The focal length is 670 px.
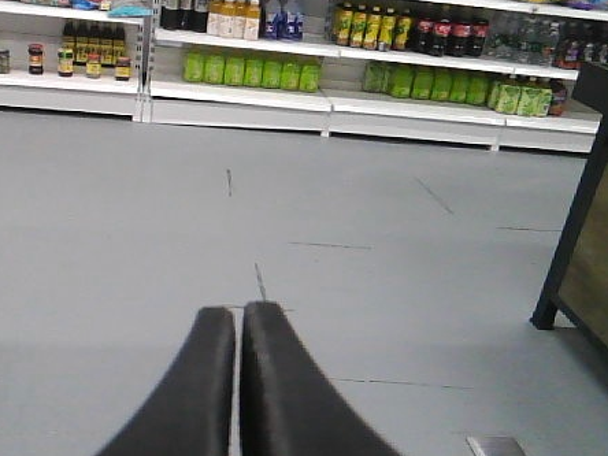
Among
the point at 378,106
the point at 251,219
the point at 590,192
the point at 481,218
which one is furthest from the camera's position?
the point at 378,106

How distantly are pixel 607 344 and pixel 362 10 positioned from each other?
2.059 metres

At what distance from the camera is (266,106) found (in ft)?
10.397

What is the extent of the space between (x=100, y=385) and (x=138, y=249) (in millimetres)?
615

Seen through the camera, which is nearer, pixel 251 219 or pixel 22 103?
pixel 251 219

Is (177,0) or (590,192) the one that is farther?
(177,0)

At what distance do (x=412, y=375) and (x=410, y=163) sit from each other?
5.219 feet

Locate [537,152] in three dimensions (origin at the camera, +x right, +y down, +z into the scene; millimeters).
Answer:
(1180, -389, 3587)

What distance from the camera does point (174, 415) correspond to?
3.24 inches

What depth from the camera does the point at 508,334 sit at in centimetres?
195.5

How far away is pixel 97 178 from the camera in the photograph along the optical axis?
2.432m

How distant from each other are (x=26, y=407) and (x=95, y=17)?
2.025 meters

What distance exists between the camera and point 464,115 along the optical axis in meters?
3.449

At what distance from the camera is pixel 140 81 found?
3.173m

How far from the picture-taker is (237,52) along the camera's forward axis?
3.251m

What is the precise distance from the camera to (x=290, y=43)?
3.202 meters

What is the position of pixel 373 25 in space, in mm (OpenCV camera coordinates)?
(331, -972, 3244)

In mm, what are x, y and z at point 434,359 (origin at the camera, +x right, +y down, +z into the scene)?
(325, 329, 1788)

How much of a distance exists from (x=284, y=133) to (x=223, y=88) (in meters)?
0.370

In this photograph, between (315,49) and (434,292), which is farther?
(315,49)

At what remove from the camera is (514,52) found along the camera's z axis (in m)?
3.540

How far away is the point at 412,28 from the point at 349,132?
0.610 meters

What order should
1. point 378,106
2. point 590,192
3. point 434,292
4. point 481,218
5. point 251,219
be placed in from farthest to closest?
1. point 378,106
2. point 481,218
3. point 251,219
4. point 434,292
5. point 590,192
